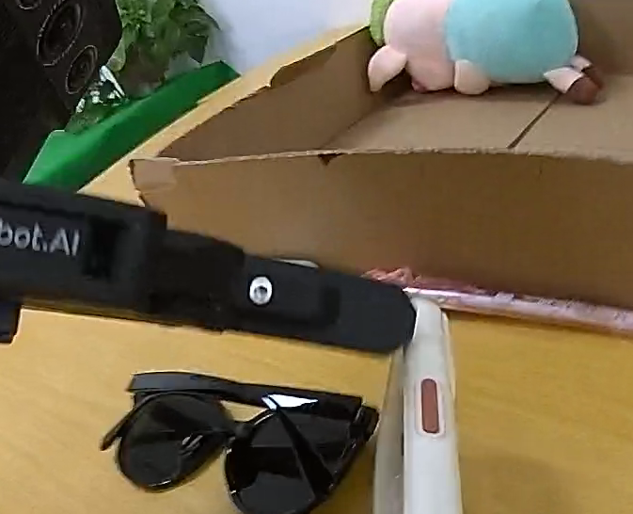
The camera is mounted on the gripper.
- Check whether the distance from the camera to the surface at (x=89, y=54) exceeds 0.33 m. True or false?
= false
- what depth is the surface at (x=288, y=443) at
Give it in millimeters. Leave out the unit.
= 212
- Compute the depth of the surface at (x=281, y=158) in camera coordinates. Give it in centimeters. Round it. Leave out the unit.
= 26
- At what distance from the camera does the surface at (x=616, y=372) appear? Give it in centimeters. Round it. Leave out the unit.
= 19
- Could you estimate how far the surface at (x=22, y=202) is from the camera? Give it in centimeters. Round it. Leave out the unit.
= 8
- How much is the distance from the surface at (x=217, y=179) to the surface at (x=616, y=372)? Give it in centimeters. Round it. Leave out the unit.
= 21
